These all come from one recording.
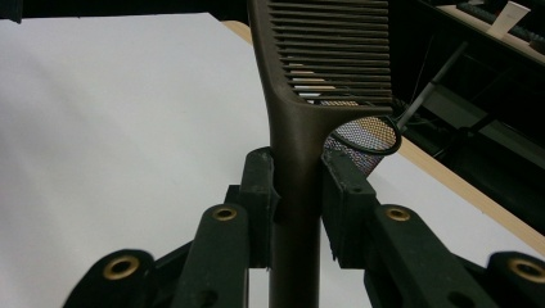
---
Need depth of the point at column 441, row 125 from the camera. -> 1702 mm.
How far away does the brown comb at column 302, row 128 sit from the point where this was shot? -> Somewhere near 89 mm.
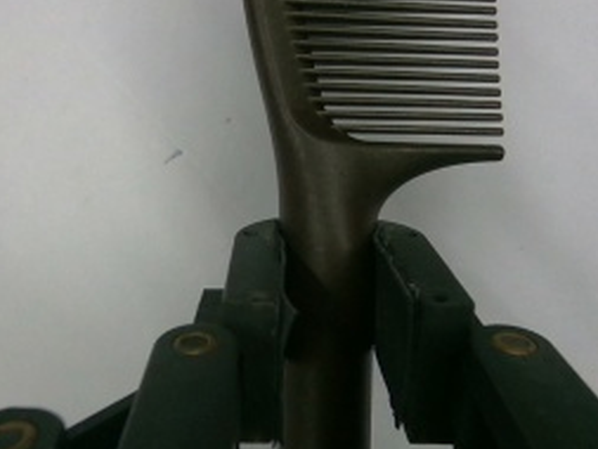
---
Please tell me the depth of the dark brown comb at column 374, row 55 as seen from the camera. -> That's 83 mm.
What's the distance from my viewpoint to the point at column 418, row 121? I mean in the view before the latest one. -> 1773 mm from the camera.
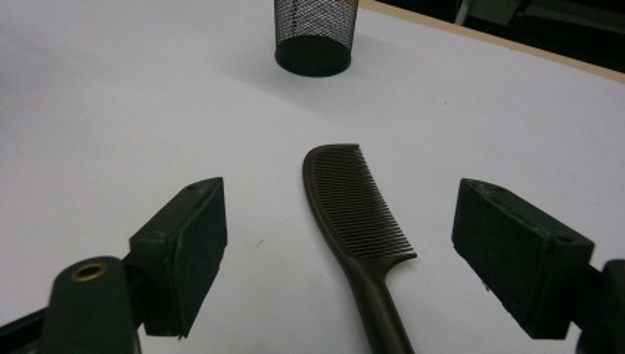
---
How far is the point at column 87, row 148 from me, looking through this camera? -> 236 mm, roughly.
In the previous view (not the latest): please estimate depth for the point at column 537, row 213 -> About 154 mm from the camera.
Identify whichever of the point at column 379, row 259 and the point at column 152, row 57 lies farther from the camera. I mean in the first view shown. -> Looks like the point at column 152, row 57.
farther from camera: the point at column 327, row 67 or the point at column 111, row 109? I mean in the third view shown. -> The point at column 327, row 67, it's more distant.
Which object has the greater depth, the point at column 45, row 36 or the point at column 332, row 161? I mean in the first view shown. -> The point at column 45, row 36 is the more distant one.
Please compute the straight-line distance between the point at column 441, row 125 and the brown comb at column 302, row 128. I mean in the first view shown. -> I'd say 1920 mm.
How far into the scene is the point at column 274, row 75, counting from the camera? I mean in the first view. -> About 92 mm from the camera.
